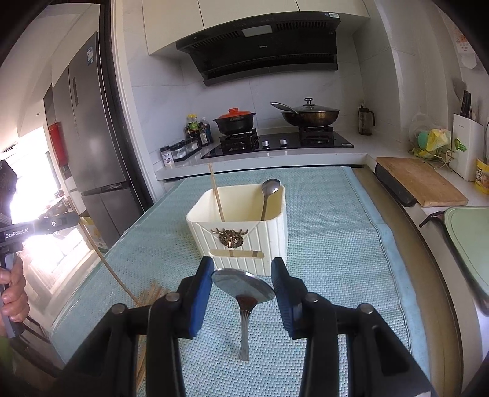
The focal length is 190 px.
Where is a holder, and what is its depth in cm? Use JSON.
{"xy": [238, 235], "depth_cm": 27.7}
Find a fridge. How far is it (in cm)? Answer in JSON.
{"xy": [92, 137], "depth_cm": 83.1}
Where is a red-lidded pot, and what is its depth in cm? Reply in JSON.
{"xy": [234, 121], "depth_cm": 91.1}
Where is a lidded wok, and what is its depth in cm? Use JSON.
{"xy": [309, 116], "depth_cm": 75.3}
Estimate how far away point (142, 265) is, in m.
0.403
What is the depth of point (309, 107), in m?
0.798
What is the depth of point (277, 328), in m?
0.233
